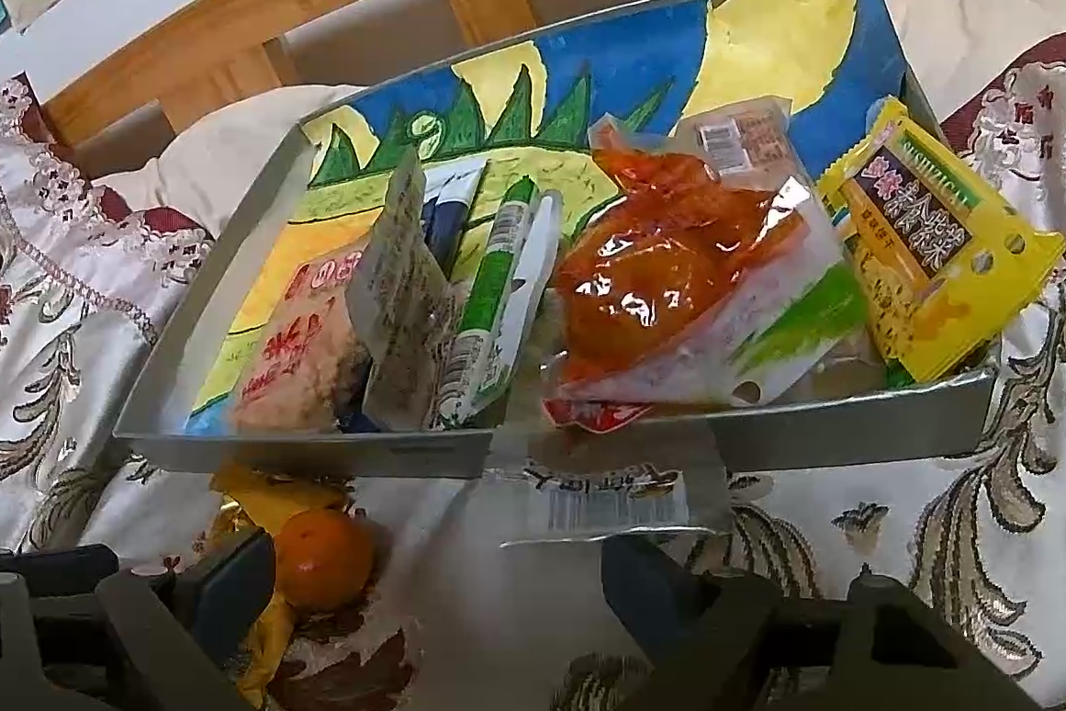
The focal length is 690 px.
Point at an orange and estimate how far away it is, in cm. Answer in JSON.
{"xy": [324, 547], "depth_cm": 20.7}
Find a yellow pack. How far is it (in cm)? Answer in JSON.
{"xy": [946, 261], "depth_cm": 13.1}
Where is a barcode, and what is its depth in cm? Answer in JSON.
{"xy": [722, 145], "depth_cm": 21.4}
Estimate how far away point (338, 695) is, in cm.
18.0
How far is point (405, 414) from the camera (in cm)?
22.2
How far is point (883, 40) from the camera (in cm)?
20.2
